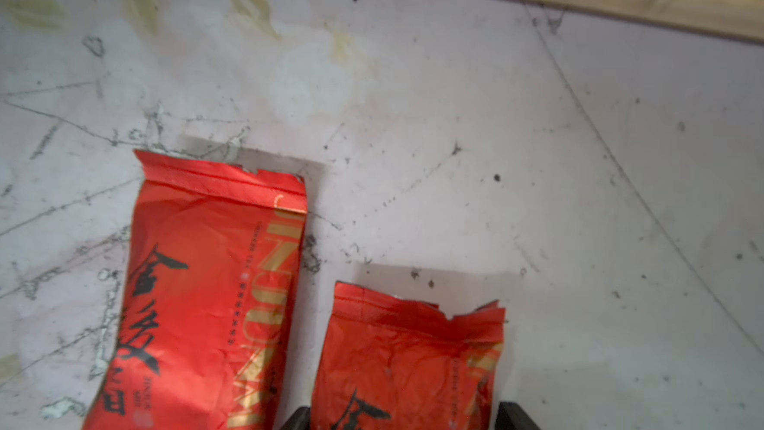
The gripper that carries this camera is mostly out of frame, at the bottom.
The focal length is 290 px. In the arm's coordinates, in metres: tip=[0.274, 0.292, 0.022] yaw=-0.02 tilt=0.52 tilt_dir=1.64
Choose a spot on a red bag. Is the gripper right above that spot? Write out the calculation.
Red bag: at (401, 410)
Going straight down, the gripper lands at: (406, 420)
Gap right in the image ≈ 0.000 m
Gap up in the image ≈ 0.011 m
Image right, in the arm's axes = (cos(yaw), sin(yaw)) = (cos(-0.02), sin(-0.02)) = (1.000, -0.020)
Image up, in the arm's axes = (-sin(yaw), cos(yaw)) = (0.020, 1.000)
Move = gap right × image right + gap up × image up = 0.000 × (1.000, -0.020) + 0.011 × (0.020, 1.000) = (0.000, 0.011) m
Goal = tip + move = (0.274, 0.292) + (0.000, 0.011) = (0.274, 0.303) m
Distance to move = √(0.000² + 0.011²) = 0.011 m
Lined up (within 0.02 m)? 0.011 < 0.02, so yes
